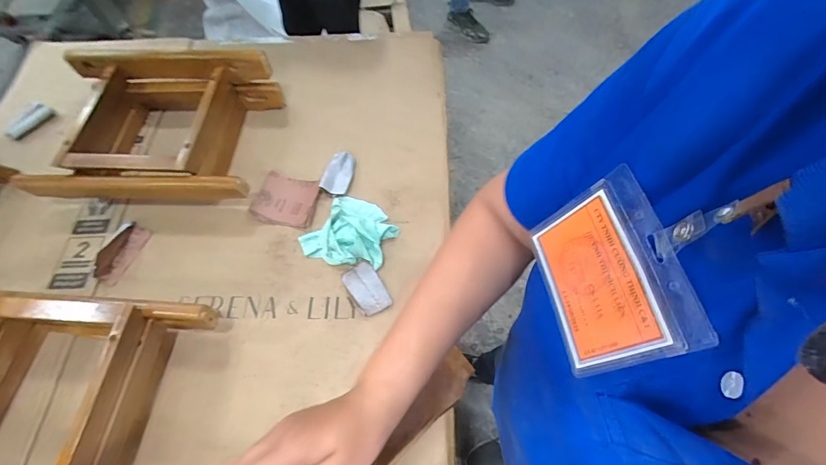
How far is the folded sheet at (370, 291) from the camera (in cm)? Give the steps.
Edge pixels: (353, 266), (381, 312)
True size ≈ 10.8 cm
Apparent size = √((381 − 353)² + (312 − 266)²) = 54 px
Focal length ≈ 380 px
Distance = focal length × true size ÷ apparent size = 380 × 10.8 ÷ 54 = 76.0 cm
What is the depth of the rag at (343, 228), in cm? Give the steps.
Edge pixels: (298, 238), (382, 265)
True size ≈ 19.1 cm
Apparent size = √((382 − 298)² + (265 − 238)²) = 88 px
Distance = focal length × true size ÷ apparent size = 380 × 19.1 ÷ 88 = 82.5 cm
